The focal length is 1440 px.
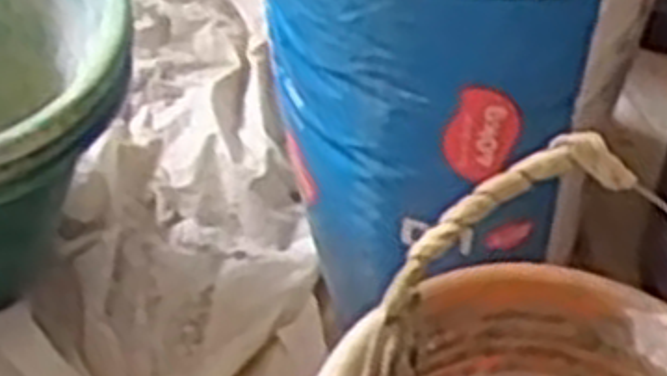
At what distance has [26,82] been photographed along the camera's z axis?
97.3cm

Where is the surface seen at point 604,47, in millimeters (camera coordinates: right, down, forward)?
(149, -77, 804)

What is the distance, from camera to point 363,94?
811 mm

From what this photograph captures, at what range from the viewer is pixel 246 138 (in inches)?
41.05

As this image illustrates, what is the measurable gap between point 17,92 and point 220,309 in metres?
0.21

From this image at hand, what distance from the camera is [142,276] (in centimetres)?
96.3

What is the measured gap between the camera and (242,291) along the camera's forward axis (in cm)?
95.8

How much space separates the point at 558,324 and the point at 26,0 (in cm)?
40.9

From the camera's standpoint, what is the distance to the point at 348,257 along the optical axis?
0.90m

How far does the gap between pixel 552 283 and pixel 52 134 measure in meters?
0.28

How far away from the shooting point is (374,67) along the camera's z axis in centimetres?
79.4

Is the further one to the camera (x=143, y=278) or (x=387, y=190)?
(x=143, y=278)

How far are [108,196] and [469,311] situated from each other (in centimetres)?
31.8

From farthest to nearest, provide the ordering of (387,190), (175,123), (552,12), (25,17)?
(175,123) → (25,17) → (387,190) → (552,12)

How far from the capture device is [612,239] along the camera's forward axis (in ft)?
3.22

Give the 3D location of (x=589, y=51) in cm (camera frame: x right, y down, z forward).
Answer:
(13.9, -7.4, 79.4)

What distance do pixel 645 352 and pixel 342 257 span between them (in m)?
0.21

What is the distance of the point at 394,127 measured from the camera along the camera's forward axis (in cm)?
80.8

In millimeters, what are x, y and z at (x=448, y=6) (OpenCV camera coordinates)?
(59, -94, 748)

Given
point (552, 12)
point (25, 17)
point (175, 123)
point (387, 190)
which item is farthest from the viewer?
point (175, 123)

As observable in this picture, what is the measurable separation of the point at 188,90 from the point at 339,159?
25.5cm

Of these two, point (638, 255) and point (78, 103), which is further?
point (638, 255)

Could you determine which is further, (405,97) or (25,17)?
(25,17)
